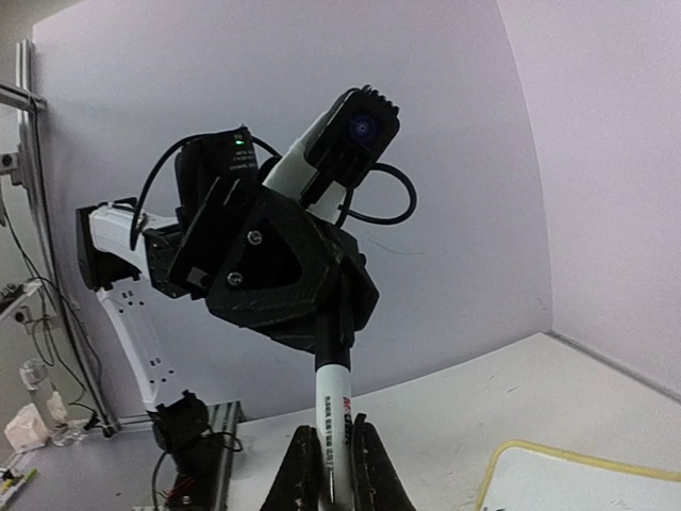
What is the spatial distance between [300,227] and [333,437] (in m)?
0.090

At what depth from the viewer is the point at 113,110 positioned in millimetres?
590

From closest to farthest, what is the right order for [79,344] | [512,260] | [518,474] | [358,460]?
[358,460] → [518,474] → [79,344] → [512,260]

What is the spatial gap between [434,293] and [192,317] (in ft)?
1.617

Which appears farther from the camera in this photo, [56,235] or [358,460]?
[56,235]

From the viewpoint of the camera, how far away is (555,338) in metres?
0.755

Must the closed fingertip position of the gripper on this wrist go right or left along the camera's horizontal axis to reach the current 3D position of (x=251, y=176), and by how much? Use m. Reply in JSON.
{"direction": "left", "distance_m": 0.062}

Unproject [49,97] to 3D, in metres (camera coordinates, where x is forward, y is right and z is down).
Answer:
(0.560, -0.590, -0.334)

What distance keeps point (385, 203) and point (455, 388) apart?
1.264ft

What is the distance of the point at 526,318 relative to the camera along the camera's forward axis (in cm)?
79.2

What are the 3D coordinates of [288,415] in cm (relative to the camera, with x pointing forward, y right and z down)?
(69.0, -8.6, 31.9)

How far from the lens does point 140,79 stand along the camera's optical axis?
1.933 ft

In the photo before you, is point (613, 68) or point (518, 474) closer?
point (518, 474)

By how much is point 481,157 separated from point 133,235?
26.55 inches

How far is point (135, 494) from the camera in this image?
0.466 meters

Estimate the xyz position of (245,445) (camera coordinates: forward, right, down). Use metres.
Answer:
(0.605, -0.160, 0.347)

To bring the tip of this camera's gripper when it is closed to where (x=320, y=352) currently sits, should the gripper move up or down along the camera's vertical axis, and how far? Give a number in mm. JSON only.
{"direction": "up", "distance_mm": 21}

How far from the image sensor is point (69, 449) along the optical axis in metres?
0.599

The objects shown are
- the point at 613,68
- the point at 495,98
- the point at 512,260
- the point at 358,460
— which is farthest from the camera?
the point at 512,260

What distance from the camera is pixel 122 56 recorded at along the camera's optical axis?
57.5cm

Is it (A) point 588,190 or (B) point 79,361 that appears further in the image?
(B) point 79,361

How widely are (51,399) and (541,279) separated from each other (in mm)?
1198

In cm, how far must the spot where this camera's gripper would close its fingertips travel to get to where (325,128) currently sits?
15.4

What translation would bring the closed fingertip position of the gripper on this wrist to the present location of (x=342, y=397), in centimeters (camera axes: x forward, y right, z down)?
(0.3, 0.1, -1.2)

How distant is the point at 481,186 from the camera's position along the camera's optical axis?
0.729 meters

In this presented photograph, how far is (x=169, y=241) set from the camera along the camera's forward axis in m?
0.288

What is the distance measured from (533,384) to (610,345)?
0.207 metres
